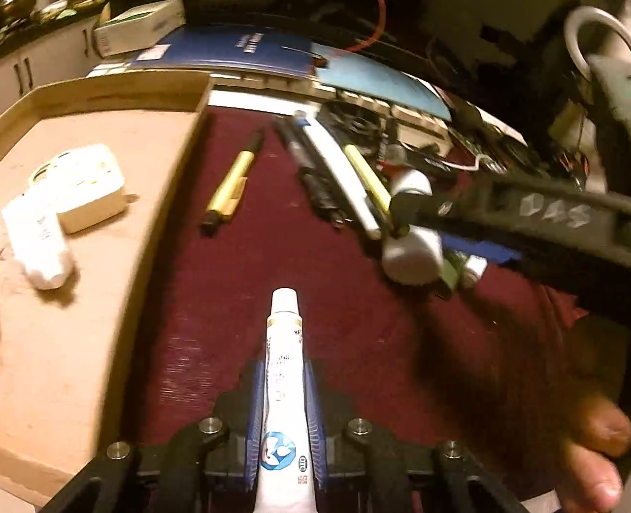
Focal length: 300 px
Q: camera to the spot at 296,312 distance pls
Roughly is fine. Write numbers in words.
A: one hundred thirty-two millimetres
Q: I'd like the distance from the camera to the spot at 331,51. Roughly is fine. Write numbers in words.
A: three hundred twenty-eight millimetres
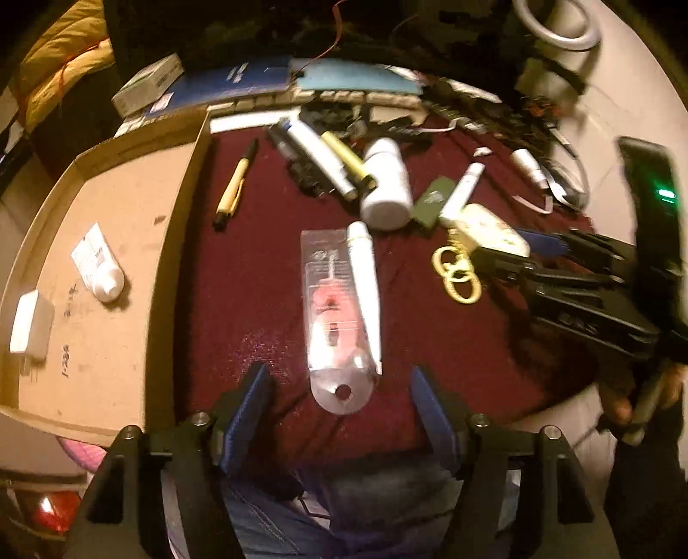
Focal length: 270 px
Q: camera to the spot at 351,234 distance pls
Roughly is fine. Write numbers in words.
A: one hundred fifty-three millimetres
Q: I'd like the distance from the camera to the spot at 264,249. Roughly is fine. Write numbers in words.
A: one hundred sixty-three millimetres
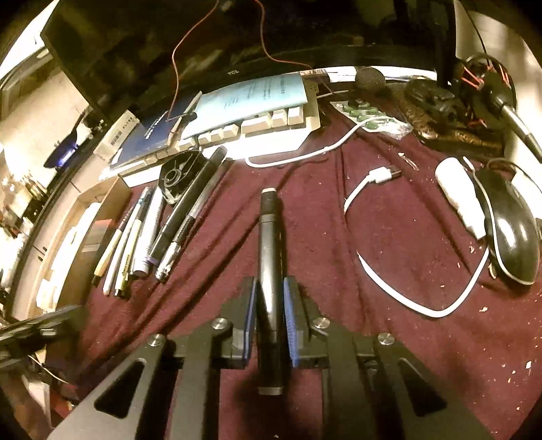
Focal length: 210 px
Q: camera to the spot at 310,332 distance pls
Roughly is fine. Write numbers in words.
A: seventy-four millimetres
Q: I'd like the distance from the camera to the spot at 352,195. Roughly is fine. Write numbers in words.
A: one hundred fifty-five millimetres
